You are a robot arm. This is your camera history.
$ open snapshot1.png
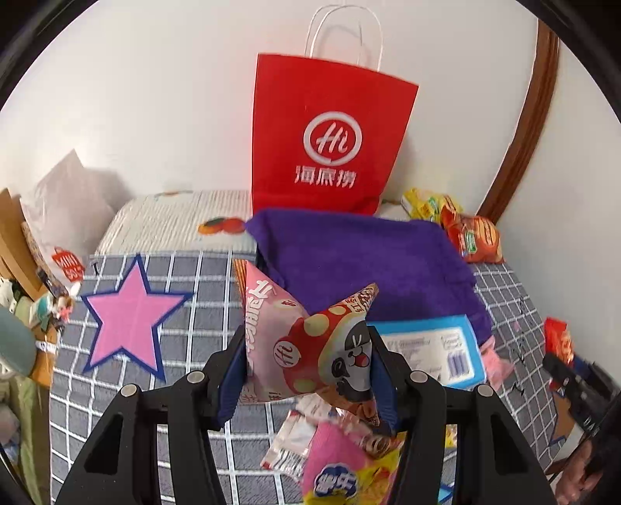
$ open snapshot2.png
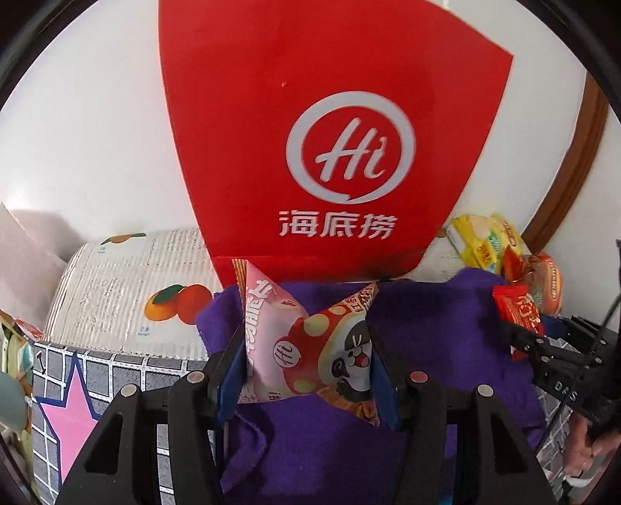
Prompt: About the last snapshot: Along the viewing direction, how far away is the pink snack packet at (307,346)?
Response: 3.7 inches.

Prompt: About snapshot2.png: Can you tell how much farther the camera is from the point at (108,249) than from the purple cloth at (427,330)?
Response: 1.5 inches.

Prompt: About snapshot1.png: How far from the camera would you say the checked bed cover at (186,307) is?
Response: 10.6 inches.

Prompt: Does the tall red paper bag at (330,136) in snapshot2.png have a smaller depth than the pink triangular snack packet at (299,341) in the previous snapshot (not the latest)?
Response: No.

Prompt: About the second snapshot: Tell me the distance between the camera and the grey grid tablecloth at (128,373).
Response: 6.6 inches.

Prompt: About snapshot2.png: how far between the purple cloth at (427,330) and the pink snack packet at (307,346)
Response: 7.3 inches.

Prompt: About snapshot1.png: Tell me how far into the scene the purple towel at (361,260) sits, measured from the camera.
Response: 14.2 inches.

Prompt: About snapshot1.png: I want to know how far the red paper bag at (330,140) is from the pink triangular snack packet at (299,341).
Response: 11.8 inches.

